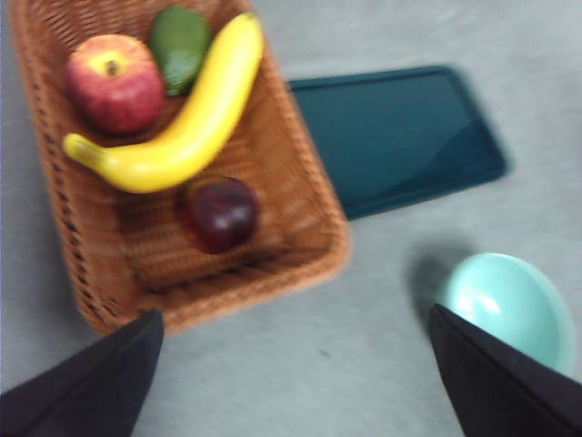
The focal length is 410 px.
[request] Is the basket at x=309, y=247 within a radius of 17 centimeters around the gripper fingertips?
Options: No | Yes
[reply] No
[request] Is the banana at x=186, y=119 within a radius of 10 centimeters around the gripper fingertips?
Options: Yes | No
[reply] No
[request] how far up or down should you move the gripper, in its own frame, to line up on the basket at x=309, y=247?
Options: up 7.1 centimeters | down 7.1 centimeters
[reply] down 7.1 centimeters
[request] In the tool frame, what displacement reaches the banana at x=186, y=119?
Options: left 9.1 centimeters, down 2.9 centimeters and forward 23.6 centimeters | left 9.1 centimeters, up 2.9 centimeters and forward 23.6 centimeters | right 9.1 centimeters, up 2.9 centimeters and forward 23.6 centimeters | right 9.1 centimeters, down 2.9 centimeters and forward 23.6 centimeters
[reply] left 9.1 centimeters, up 2.9 centimeters and forward 23.6 centimeters
